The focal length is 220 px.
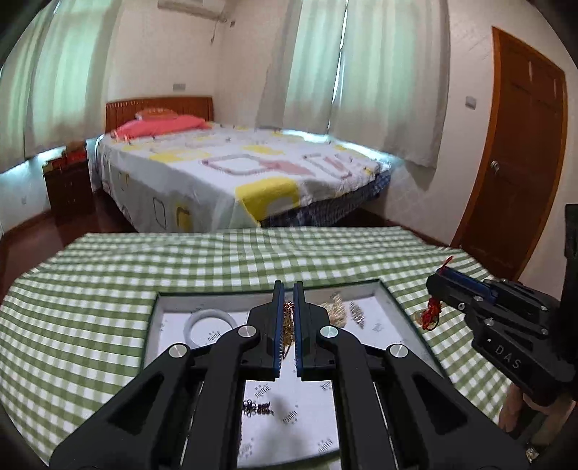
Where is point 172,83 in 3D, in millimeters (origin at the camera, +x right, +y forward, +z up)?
(-1333, 1841, 1700)

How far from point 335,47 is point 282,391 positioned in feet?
6.827

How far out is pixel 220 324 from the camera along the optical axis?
26.0 cm

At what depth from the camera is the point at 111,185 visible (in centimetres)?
113.3

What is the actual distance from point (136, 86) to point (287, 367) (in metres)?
2.647

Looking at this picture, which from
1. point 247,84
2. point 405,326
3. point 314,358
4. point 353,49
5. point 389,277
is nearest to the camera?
point 314,358

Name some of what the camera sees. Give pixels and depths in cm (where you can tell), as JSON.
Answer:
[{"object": "gold chain necklace", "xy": [288, 318]}, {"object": "bed", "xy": [235, 173], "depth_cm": 60.2}, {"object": "tablecloth", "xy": [90, 282]}, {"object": "shallow white-lined tray", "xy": [158, 310], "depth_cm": 23.9}, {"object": "wooden door", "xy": [516, 152]}, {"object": "nightstand", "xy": [68, 184]}]

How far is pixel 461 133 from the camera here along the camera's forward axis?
1.130 meters

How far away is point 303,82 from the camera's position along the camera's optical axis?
1597 mm

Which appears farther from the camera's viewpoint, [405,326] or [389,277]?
[389,277]

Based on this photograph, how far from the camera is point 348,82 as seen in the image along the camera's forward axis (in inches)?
55.56

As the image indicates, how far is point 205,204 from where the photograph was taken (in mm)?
535

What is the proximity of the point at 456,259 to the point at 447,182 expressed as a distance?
121.1cm

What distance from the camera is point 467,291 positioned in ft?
0.383

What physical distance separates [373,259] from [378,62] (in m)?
1.631

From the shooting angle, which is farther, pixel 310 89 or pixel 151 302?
pixel 310 89

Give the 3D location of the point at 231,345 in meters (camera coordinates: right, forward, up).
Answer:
(-0.020, 0.067, -0.038)

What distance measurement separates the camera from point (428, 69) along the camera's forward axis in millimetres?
1016
